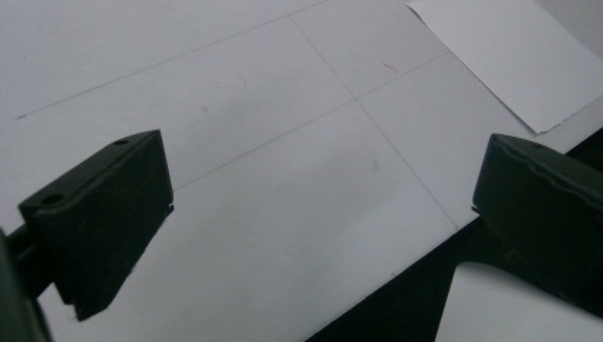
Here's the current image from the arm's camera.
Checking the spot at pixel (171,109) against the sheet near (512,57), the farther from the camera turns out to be the sheet near (512,57).
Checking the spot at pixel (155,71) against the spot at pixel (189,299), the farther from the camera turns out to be the spot at pixel (155,71).
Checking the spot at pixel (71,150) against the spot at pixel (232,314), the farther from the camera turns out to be the spot at pixel (71,150).
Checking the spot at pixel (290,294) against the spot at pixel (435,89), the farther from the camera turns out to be the spot at pixel (435,89).
